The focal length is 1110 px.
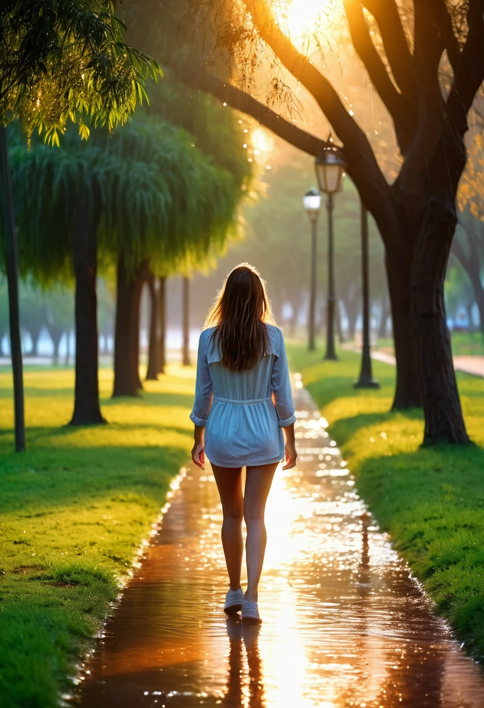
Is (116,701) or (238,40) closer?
(116,701)

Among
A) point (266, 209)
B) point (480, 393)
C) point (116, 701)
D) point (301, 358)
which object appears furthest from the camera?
point (266, 209)

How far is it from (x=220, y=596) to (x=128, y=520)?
2651mm

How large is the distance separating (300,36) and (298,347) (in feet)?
167

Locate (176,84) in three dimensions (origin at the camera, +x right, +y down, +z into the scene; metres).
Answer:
(-1.05, -4.31, 17.81)

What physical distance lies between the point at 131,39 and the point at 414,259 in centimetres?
427

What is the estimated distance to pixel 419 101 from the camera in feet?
45.8

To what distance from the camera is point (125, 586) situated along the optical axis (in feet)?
23.6

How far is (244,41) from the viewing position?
8938 millimetres

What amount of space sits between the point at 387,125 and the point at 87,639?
24074 millimetres

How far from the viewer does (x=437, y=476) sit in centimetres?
1115

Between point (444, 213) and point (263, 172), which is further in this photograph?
point (263, 172)

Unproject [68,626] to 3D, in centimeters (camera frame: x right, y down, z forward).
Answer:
(-90, 141, 577)

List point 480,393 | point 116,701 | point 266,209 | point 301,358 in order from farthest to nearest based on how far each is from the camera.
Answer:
point 266,209, point 301,358, point 480,393, point 116,701

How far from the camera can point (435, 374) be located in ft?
43.4

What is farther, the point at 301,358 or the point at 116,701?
the point at 301,358

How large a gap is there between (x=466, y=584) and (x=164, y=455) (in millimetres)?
7978

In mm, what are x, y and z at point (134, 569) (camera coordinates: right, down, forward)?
(-743, 1492, 7711)

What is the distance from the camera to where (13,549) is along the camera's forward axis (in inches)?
316

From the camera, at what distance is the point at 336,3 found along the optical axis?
9586mm

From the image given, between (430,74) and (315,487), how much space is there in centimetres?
463

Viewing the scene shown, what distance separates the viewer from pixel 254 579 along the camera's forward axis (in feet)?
20.2

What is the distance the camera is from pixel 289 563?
793 cm
